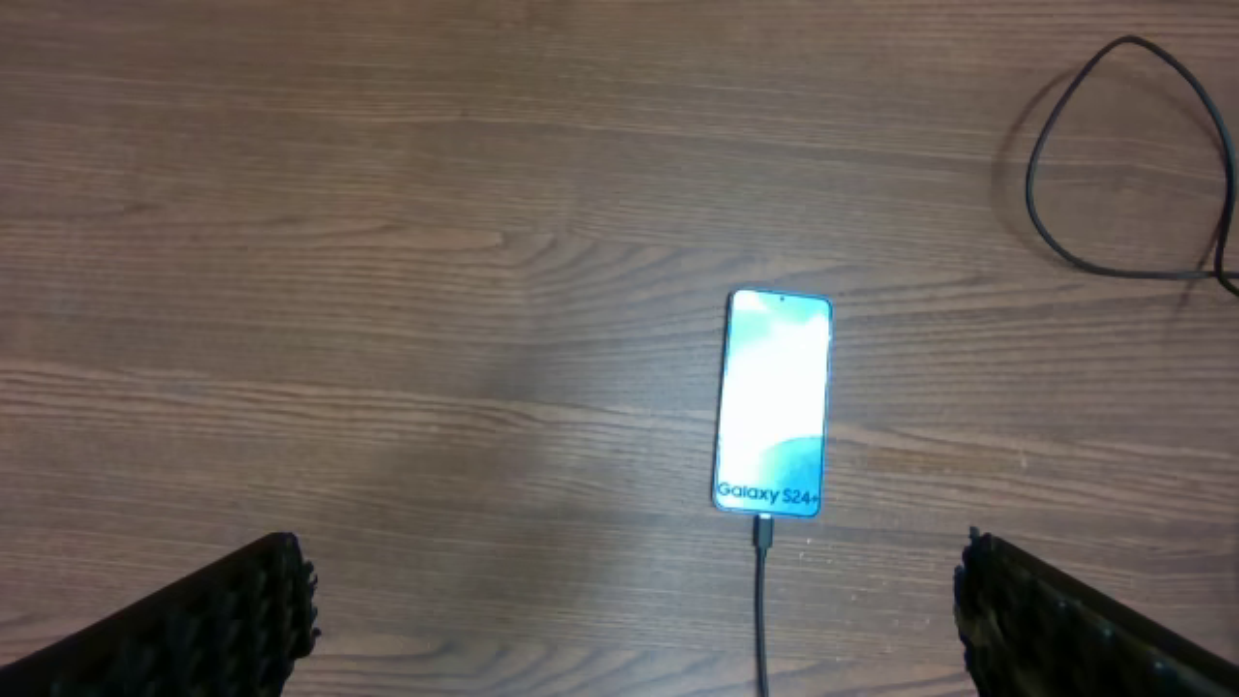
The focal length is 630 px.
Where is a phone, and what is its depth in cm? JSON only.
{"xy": [781, 322], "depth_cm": 45.3}
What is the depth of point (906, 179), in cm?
48.4
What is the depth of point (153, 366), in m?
0.436
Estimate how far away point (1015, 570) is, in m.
0.078
